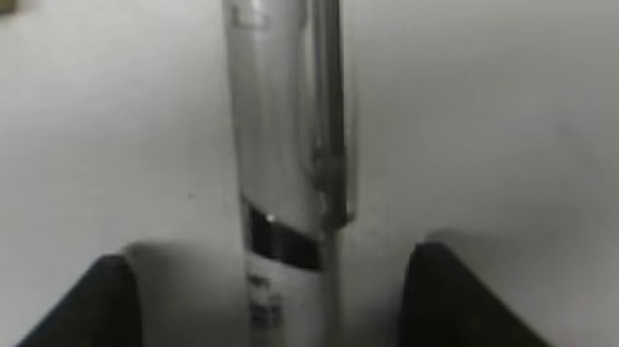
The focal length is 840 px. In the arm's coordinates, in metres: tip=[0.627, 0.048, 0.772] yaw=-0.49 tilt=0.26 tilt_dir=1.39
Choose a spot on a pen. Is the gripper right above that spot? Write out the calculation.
Pen: pixel (289, 193)
Where the gripper would land: (273, 319)
Offset right in the image ≈ 0.002 m
Offset up in the image ≈ 0.020 m
Image right, in the arm's axes = (cos(yaw), sin(yaw)) = (cos(-0.49), sin(-0.49)) = (0.882, -0.471)
Image up, in the arm's axes = (-sin(yaw), cos(yaw)) = (0.471, 0.882)
Move = offset right · image right + offset up · image up = 0.002 · (0.882, -0.471) + 0.020 · (0.471, 0.882) = (0.011, 0.017) m
Goal = tip + move = (0.627, 0.048) + (0.011, 0.017) = (0.638, 0.065) m
Distance to move = √(0.011² + 0.017²) = 0.02025 m
Lined up (within 0.02 m)? 0.02025 ≥ 0.02, so no
